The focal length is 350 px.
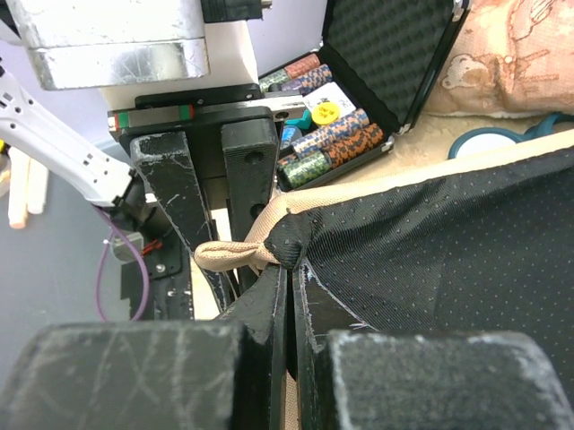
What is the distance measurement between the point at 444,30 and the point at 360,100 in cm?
20.3

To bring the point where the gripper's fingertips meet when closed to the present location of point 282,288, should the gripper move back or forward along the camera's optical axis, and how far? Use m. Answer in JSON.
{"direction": "back", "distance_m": 0.046}

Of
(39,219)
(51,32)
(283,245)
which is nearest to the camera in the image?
(51,32)

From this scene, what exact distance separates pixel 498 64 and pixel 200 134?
1.675 ft

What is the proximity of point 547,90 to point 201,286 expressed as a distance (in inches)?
22.49

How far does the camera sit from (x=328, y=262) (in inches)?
6.61

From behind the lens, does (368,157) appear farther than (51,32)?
Yes

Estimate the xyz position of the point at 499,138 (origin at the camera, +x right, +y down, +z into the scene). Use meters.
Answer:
(0.309, -0.124, 0.527)

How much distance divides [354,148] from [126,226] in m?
0.381

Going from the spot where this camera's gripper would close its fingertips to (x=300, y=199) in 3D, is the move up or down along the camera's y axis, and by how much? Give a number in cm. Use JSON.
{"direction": "up", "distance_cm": 2.7}

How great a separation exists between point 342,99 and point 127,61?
598 millimetres

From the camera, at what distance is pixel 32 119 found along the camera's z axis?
0.395m

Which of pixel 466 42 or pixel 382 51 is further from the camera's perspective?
pixel 382 51

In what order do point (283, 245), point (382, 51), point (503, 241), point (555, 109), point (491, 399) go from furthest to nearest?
point (382, 51)
point (555, 109)
point (503, 241)
point (283, 245)
point (491, 399)

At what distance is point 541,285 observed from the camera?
209 millimetres

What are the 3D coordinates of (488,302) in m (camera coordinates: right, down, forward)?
(0.115, 0.048, 0.206)

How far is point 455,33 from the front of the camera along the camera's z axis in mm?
435

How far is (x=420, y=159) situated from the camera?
577mm

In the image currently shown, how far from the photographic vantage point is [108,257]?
0.640 m

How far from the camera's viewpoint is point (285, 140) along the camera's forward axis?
0.643 m

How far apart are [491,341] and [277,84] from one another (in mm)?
706

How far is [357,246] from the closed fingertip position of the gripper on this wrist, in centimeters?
4.0

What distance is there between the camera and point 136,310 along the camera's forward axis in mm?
574

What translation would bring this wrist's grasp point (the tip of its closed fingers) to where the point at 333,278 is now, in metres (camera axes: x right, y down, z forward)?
(0.020, 0.010, 0.022)

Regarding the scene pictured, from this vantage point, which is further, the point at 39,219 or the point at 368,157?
the point at 39,219

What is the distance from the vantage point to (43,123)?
40.6 centimetres

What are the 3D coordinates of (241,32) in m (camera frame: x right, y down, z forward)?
(-0.018, -0.065, 0.121)
